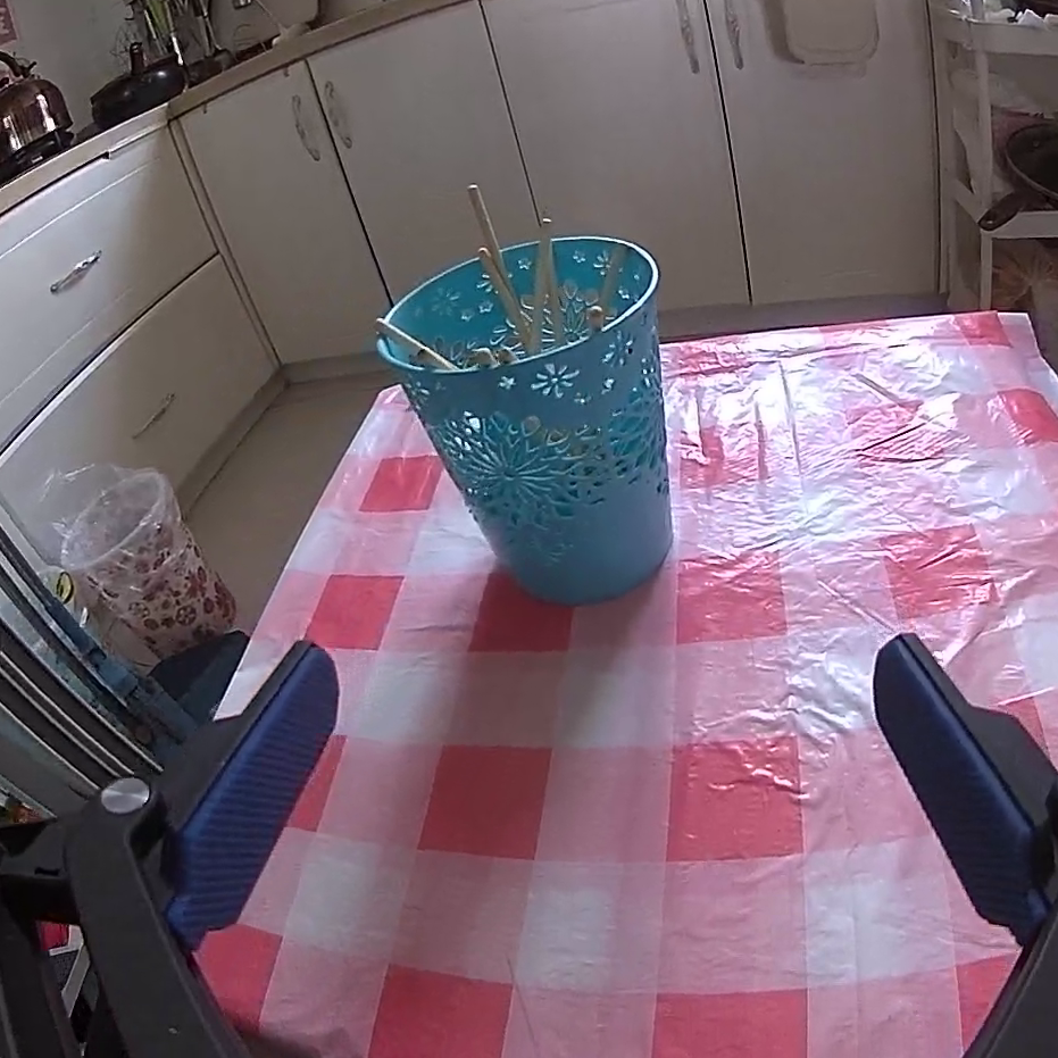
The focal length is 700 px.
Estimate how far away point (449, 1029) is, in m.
0.20
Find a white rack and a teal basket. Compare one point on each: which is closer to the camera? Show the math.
White rack: at (969, 38), depth: about 72.7 cm
Teal basket: at (552, 442), depth: about 29.3 cm
Depths: 29.3 < 72.7
Closer to the camera: teal basket
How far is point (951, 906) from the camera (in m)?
0.20
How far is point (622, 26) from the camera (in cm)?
100.4
